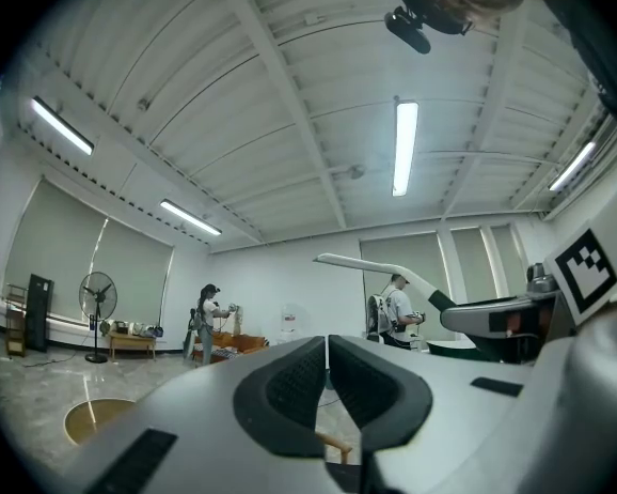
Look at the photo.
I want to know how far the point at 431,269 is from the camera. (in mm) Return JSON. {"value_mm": 2317}
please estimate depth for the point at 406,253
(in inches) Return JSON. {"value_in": 101.5}
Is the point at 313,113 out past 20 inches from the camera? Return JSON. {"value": true}
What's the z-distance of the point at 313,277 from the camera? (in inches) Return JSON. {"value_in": 115.7}
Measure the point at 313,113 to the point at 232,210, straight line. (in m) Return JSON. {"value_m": 2.074}
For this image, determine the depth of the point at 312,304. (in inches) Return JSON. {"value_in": 108.6}
